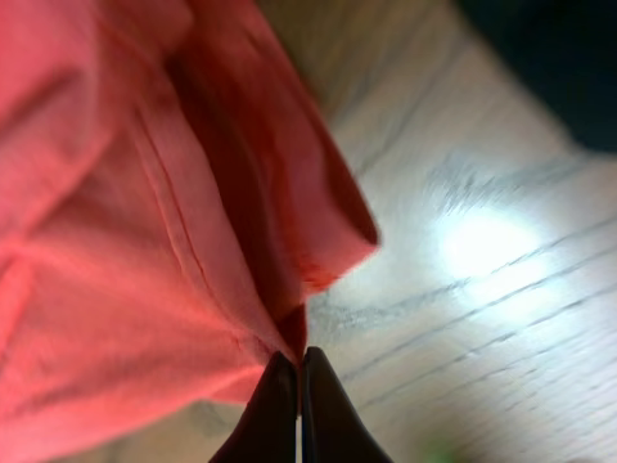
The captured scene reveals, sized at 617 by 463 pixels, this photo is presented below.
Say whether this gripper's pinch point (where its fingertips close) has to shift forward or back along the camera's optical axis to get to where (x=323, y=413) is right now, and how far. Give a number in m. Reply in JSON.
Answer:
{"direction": "back", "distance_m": 0.030}

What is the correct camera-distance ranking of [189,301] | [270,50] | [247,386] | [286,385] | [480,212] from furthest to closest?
[247,386] > [189,301] > [480,212] > [270,50] > [286,385]

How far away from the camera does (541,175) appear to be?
142 millimetres

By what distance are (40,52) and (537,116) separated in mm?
162

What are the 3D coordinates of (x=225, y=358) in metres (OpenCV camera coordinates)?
(-0.037, 0.057, 0.186)

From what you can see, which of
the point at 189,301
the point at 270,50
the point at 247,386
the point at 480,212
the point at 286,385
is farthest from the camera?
the point at 247,386

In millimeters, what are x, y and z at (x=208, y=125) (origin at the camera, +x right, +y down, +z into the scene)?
(-34, -36, 141)

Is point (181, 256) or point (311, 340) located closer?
point (181, 256)

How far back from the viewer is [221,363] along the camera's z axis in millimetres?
188

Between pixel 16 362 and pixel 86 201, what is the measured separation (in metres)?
0.110

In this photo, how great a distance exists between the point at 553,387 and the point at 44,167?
9.02 inches

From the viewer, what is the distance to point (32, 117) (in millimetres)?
144

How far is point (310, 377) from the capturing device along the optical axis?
7.7 centimetres

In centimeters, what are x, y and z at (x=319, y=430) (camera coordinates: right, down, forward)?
(0.2, 2.9, 6.1)

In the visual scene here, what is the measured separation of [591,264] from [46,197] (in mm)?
207

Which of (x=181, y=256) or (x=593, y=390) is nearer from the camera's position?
(x=181, y=256)

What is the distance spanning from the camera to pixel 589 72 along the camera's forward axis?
0.401 feet

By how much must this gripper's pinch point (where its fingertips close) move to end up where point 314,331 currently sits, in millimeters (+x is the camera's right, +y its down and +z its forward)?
(6, 9, 86)

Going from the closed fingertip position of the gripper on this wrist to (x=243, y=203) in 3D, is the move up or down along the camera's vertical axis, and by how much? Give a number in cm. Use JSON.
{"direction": "up", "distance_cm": 4.4}

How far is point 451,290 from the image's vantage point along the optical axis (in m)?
0.166

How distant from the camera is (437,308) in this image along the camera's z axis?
0.559 feet

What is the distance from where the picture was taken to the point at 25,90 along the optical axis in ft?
0.460

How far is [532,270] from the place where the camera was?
0.522 feet

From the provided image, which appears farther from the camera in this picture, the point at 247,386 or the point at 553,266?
the point at 247,386

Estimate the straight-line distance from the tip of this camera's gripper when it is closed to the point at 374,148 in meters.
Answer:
0.082

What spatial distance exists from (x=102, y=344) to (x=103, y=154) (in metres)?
0.095

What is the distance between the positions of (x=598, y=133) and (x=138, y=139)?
15.0cm
